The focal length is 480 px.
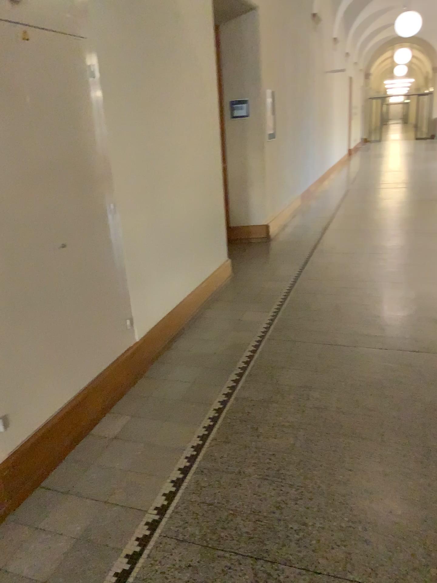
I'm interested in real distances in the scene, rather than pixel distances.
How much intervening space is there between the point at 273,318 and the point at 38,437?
2.09 meters

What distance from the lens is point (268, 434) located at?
242cm

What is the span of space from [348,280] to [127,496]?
310cm

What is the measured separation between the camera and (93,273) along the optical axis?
2.56 m

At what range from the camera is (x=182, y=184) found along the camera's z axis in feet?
11.8

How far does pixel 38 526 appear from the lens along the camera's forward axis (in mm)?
1936

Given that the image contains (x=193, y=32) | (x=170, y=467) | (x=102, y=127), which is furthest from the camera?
(x=193, y=32)

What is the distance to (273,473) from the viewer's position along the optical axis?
7.04ft

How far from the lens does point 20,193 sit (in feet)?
6.64

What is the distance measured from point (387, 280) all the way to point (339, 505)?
9.53ft

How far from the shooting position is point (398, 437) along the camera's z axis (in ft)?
7.64

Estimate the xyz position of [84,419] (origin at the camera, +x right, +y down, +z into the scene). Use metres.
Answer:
(-0.69, 0.69, 2.50)

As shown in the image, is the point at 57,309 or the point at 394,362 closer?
the point at 57,309

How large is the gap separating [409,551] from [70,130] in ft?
7.43

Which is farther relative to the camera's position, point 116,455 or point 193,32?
point 193,32

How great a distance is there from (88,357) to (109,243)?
635 millimetres

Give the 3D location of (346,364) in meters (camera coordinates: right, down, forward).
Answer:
(0.81, 0.50, 3.05)

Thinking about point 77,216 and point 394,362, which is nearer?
point 77,216

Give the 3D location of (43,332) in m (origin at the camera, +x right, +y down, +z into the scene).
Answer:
(-0.80, 0.22, 2.20)

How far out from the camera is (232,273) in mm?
4930

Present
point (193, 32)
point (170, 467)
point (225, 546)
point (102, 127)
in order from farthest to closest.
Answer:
point (193, 32), point (102, 127), point (170, 467), point (225, 546)

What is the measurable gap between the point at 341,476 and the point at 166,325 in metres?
1.66

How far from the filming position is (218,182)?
430 centimetres
